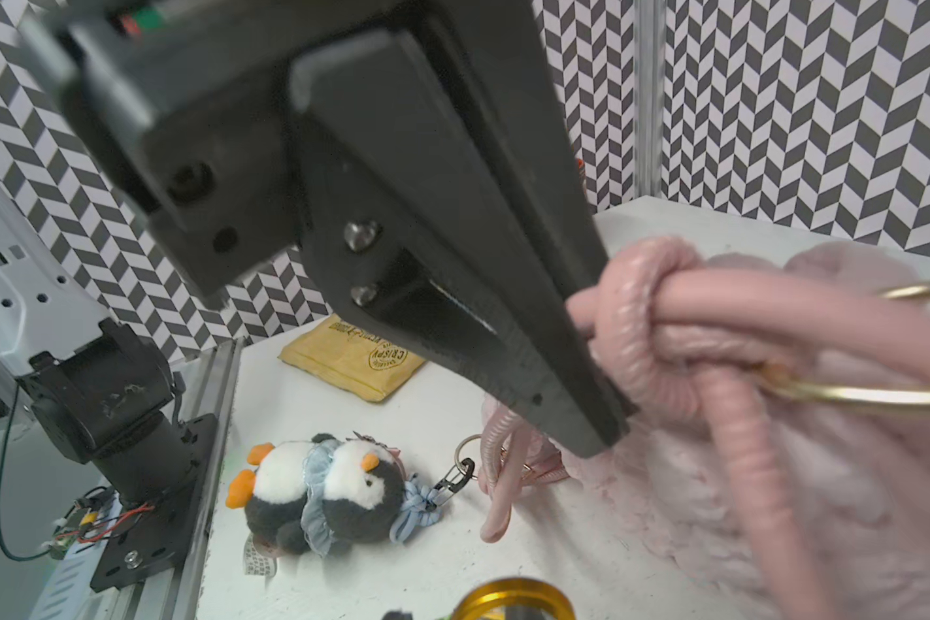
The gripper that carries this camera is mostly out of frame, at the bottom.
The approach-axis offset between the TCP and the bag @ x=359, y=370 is 0.332 m.
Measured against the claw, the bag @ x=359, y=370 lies left.
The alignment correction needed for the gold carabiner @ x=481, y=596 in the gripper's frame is 0.013 m right and 0.002 m up.
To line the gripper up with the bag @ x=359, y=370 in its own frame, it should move 0.062 m left and 0.111 m down.
